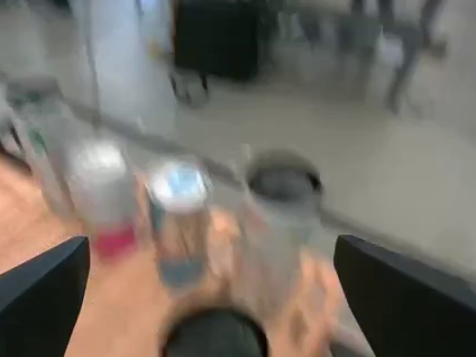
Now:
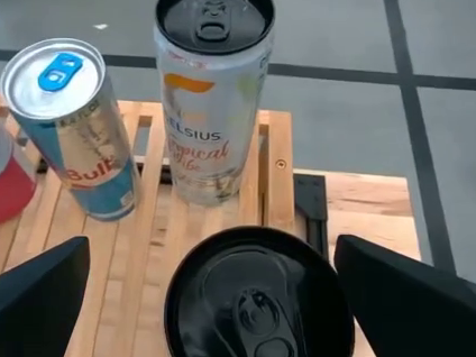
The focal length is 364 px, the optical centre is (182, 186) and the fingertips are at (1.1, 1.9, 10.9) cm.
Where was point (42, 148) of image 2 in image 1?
[153, 223]
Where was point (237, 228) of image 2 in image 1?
[230, 306]
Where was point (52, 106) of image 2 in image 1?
[169, 200]
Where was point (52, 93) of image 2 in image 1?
[173, 192]
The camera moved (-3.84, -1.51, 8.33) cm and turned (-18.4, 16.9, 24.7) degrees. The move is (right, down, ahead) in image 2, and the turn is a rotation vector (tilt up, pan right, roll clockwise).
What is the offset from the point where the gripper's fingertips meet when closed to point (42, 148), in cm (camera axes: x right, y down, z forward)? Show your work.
Same point in image 1: (153, 223)
Lens distortion: small
Without the rotation = (153, 223) rotated by (18.4, -16.9, -24.7) degrees = (34, 140)
Shift in x = 34 - 42 = -8 px, too small to triangulate
Depth by eye ≈ 19.2 cm
Right of the camera = (x - centre x) × depth / focal length = (42 - 182) × 19.2 / 364 = -7.4 cm
Down from the camera = (y - centre y) × depth / focal length = (148 - 186) × 19.2 / 364 = -2.0 cm
From the fingertips = (right, down, depth) - fingertips = (-7.4, -2.0, 19.2) - (1.1, 1.9, 10.9) = (-8.5, -3.9, 8.3) cm
Would closing now pinch that exact spot? no
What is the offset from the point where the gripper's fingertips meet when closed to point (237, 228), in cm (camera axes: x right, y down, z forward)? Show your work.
Same point in image 1: (230, 306)
Lens distortion: small
Without the rotation = (230, 306) rotated by (18.4, -16.9, -24.7) degrees = (144, 181)
Shift in x = 144 - 237 = -93 px
Pixels from centre = 144 - 182 = -38 px
Depth = (focal length × move right - pixels from centre × move ahead) / shift = (364 × (-3.84) - (-38) × 8.33) / (-93) = (-1397.76 - (-316.54)) / (-93) = -1081.22 / (-93) = 11.6 cm
Right of the camera = (x - centre x) × depth / focal length = (237 - 182) × 11.6 / 364 = 1.8 cm
Down from the camera = (y - centre y) × depth / focal length = (228 - 186) × 11.6 / 364 = 1.3 cm
From the fingertips = (right, down, depth) - fingertips = (1.8, 1.3, 11.6) - (1.1, 1.9, 10.9) = (0.7, -0.6, 0.7) cm
Would closing now pinch that exact spot? maybe
